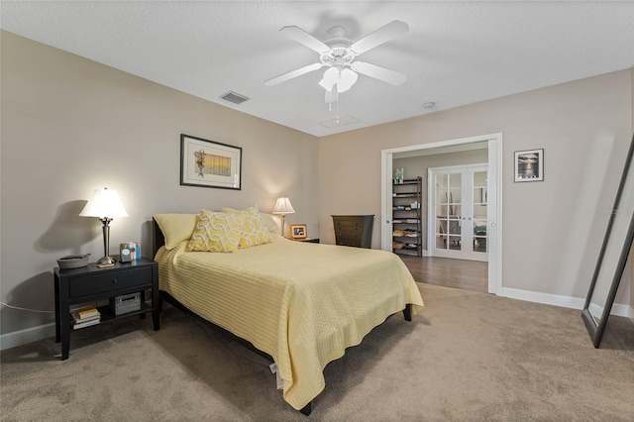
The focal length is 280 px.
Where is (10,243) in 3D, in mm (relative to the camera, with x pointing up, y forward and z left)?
(-249, 2131, 2375)

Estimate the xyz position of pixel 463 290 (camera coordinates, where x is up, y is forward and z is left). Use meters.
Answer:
(-1.02, 3.53, -1.87)

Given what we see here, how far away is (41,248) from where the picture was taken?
2.27 meters

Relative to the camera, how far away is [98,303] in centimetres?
260

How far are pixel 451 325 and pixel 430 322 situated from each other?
17 cm

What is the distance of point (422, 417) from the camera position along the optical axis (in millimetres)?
1387

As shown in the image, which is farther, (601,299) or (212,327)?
(601,299)

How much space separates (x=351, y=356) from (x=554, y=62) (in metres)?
3.13

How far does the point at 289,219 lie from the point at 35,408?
3.43 m

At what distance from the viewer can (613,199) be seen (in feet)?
8.87

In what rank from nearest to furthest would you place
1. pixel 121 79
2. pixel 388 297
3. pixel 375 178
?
pixel 388 297 < pixel 121 79 < pixel 375 178

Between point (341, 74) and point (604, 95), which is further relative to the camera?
point (604, 95)

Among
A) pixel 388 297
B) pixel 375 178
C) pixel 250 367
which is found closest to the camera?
pixel 250 367

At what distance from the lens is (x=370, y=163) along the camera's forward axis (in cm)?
451

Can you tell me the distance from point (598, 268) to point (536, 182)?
1020 mm

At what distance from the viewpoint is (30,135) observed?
87.3 inches

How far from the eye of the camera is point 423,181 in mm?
6355

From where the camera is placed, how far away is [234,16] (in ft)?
6.40

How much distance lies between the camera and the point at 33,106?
7.32 ft

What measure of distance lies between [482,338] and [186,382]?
7.24ft

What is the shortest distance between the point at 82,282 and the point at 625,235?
14.5ft

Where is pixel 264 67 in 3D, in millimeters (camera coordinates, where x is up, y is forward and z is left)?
(1375, 2643, 509)

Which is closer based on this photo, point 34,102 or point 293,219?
point 34,102
